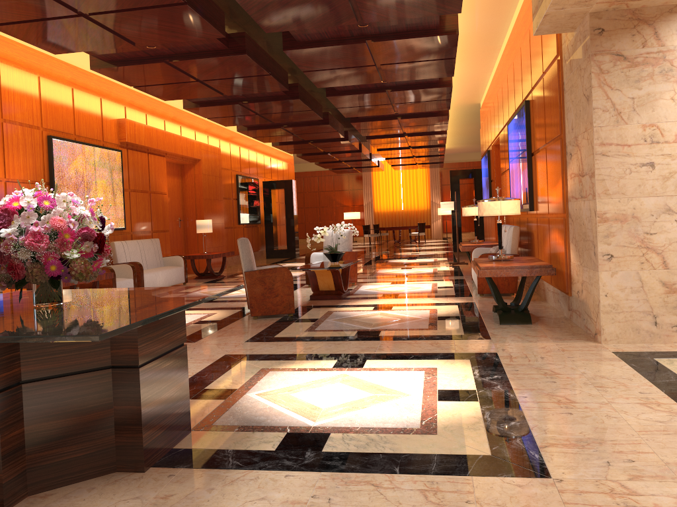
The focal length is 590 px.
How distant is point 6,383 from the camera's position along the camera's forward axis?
2410mm

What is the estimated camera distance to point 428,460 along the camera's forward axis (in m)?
2.69

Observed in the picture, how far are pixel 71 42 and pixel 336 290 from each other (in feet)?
15.1

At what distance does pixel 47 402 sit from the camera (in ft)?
8.39

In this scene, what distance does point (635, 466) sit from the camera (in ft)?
8.31

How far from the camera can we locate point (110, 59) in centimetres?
768

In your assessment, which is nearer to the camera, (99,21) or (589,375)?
(589,375)

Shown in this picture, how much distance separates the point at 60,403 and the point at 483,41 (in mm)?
9581

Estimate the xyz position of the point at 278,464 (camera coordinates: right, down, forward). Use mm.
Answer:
(-278, 1091, 2723)

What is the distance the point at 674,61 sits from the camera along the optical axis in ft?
15.4

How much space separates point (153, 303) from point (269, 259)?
51.5 feet

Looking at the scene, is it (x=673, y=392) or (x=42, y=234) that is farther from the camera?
(x=673, y=392)

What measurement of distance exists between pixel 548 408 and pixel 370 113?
30.4 feet

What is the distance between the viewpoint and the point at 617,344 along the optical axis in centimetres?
479

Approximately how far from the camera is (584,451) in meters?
2.72

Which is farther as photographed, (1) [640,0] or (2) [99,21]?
(2) [99,21]

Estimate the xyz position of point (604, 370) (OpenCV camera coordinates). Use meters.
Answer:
(1.84, 0.97, 4.05)

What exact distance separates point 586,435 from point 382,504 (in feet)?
3.99

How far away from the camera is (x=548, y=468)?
2.55 meters

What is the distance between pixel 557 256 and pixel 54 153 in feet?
23.6

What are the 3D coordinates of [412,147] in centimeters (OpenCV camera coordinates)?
(233, -262, 1855)

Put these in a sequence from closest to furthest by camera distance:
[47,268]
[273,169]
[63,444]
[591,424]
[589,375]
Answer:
[63,444] < [47,268] < [591,424] < [589,375] < [273,169]

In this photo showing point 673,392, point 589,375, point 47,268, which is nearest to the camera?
point 47,268
